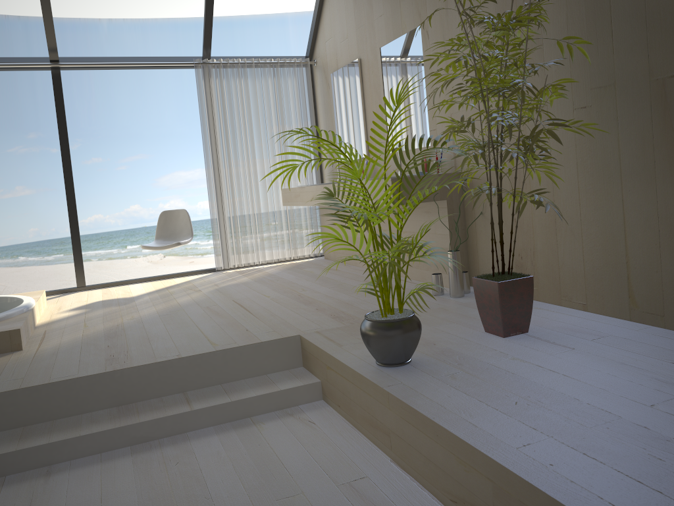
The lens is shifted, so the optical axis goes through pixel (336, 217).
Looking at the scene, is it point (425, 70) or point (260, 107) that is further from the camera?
point (260, 107)

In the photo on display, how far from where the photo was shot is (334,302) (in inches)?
150

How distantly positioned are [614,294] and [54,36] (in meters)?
4.88

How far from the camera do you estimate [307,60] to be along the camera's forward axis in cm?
608

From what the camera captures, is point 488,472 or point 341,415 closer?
point 488,472

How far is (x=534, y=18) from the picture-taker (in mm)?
2349

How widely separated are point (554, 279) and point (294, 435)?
1.66m

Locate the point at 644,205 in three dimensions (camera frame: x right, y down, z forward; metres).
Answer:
(1.38, -0.05, 2.62)

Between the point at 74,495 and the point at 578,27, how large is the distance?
298cm

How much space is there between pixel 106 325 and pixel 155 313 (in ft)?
1.17

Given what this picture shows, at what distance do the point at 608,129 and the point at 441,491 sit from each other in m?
1.84

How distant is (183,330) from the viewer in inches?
135

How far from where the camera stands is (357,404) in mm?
2417

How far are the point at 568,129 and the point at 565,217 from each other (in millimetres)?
662

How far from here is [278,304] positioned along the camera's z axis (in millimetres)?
3922

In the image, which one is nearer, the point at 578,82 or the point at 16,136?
the point at 578,82

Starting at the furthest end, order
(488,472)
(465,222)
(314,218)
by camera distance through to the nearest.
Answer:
(314,218) > (465,222) > (488,472)

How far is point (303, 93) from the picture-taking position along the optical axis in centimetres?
608

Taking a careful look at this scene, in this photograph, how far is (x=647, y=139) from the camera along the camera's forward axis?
2566 mm

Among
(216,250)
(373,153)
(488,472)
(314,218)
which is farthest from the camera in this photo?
(314,218)

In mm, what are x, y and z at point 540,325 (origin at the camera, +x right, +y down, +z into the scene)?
(985, 519, 2827)

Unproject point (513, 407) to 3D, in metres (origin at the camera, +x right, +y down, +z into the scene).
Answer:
(0.57, 0.61, 1.88)

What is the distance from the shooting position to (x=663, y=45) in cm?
245
